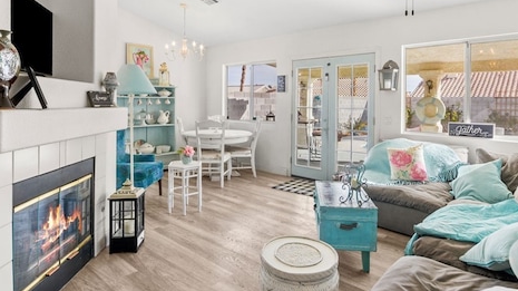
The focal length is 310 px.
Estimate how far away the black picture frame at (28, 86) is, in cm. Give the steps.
Edges: (27, 66), (45, 109)
Physical size ≈ 24.4 cm
Size in pixels = sqrt((45 - 27)^2 + (109 - 66)^2) = 47 px
Distance = focal length * physical size / size in pixels = 310 * 24.4 / 47 = 160.9 cm
